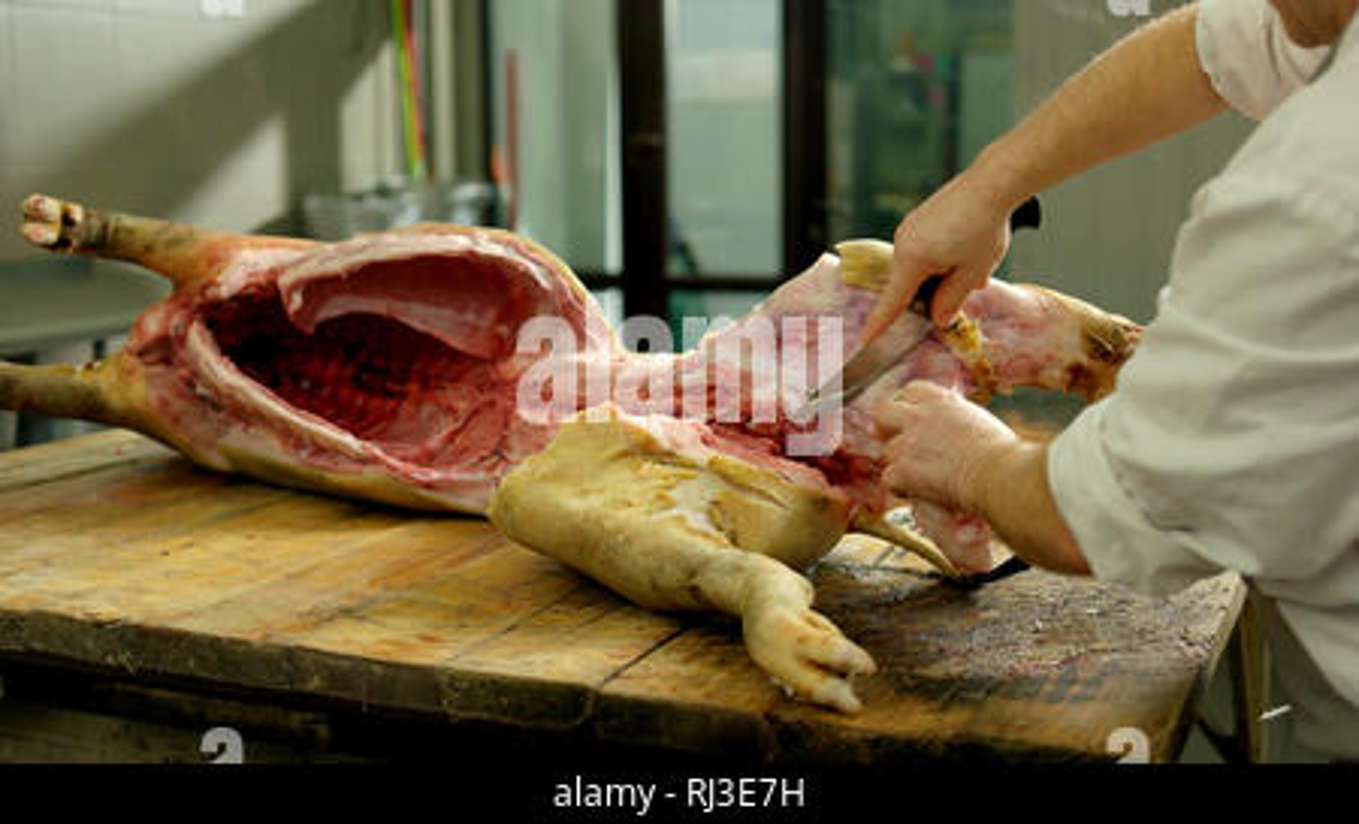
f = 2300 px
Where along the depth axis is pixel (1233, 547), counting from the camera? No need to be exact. around 138 centimeters
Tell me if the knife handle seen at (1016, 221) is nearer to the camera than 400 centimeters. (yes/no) yes
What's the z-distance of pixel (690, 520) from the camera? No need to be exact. around 174 centimeters
